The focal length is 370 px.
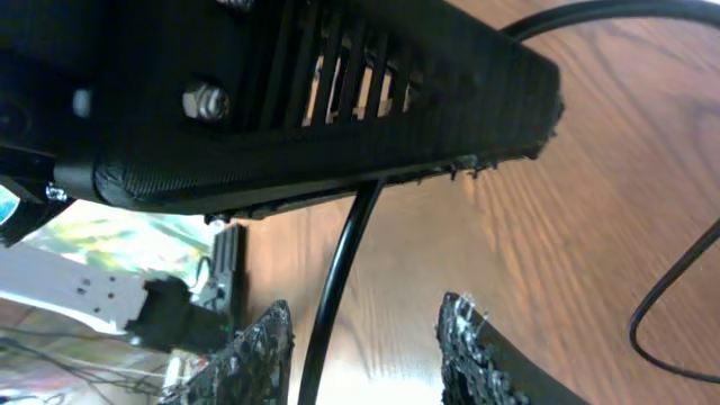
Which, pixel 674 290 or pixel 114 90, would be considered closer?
pixel 114 90

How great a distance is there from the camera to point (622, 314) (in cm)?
32.9

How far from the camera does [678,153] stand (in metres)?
0.37

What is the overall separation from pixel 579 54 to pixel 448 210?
0.29m

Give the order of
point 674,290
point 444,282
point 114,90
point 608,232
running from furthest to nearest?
point 444,282
point 608,232
point 674,290
point 114,90

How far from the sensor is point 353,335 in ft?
1.50

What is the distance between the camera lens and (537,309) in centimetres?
36.6

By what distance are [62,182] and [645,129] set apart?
0.51m

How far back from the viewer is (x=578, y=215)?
393 millimetres

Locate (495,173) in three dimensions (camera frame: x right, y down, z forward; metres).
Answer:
(0.180, -0.035, 0.473)

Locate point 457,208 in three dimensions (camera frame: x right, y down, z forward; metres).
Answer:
(0.131, 0.010, 0.474)

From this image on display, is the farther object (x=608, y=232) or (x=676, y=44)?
(x=676, y=44)

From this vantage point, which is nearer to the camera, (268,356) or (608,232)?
(268,356)

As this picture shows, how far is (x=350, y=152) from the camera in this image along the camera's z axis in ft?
0.22

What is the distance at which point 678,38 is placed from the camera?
44.0cm

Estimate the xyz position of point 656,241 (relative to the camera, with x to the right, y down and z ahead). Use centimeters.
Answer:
(28.6, 3.9, 34.4)

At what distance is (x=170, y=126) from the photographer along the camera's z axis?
0.06 metres

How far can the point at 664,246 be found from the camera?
33.9cm

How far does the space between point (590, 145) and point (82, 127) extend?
490 mm

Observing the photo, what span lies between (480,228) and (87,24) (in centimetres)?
43.4

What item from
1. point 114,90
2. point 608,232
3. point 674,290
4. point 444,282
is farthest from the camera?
point 444,282

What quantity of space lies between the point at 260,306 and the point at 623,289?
46.7cm

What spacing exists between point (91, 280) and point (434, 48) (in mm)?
463
